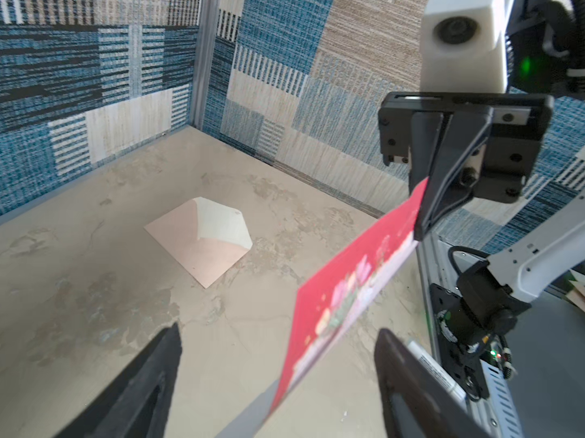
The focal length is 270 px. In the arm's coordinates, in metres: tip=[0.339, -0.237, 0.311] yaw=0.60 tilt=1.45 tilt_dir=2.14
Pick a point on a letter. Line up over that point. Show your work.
Letter: at (348, 296)
Spot straight below the gripper: (273, 344)
Error right in the picture ≈ 0.025 m
Error up in the picture ≈ 0.011 m
Picture right, in the arm's axes = (cos(yaw), sin(yaw)) = (cos(0.60), sin(0.60)) = (0.825, 0.565)
Picture up, in the arm's axes = (-sin(yaw), cos(yaw)) = (-0.565, 0.825)
Move = error right * picture right + error up * picture up = 0.025 * (0.825, 0.565) + 0.011 * (-0.565, 0.825) = (0.014, 0.023) m
Goal = tip + move = (0.339, -0.237) + (0.014, 0.023) = (0.353, -0.214) m
Distance to move = sqrt(0.014^2 + 0.023^2) = 0.027 m
Lined up already (within 0.02 m)? 0.027 >= 0.02, so no
